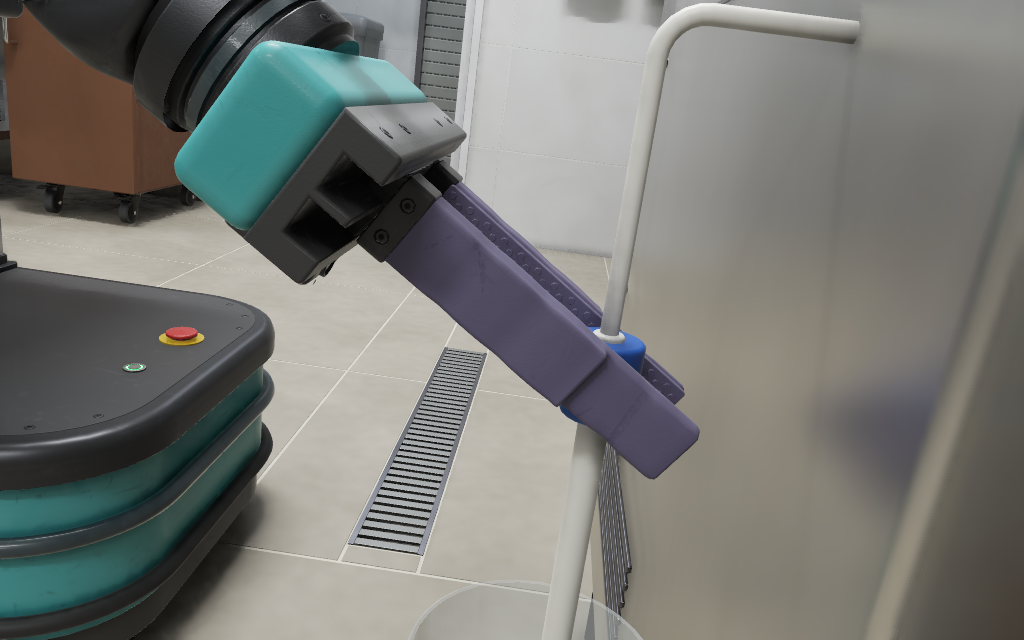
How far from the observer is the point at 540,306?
0.240 meters

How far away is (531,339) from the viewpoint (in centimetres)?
24.3

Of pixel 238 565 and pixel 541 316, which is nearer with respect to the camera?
pixel 541 316

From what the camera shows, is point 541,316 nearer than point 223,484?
Yes

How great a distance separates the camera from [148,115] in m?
2.421

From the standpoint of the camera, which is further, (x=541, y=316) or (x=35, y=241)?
(x=35, y=241)

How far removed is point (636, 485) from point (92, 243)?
2.170 meters

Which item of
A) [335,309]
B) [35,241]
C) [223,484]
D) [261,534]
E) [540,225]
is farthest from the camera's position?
[540,225]

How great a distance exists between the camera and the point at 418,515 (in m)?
1.066

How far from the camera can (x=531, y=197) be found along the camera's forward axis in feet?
9.613

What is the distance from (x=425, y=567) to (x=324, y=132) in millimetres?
843

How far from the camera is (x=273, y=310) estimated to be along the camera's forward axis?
6.061 feet

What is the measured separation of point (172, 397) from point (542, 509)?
58.5 centimetres

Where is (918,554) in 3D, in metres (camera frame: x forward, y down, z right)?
(0.168, 0.052, 0.090)

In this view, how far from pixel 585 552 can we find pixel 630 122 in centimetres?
269.3

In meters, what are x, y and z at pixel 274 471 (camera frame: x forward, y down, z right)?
(1.132, 0.227, -0.356)

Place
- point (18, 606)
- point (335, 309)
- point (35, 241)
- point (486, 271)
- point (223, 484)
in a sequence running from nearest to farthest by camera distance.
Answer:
point (486, 271) < point (18, 606) < point (223, 484) < point (335, 309) < point (35, 241)

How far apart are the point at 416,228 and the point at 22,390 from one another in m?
0.627

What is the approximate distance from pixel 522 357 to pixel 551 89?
2713 millimetres

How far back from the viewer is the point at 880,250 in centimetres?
19.8

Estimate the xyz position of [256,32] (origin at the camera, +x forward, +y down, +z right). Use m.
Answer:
(0.226, -0.086, -0.076)

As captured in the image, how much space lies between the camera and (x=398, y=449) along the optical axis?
1.244 m

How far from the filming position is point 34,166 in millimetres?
2399
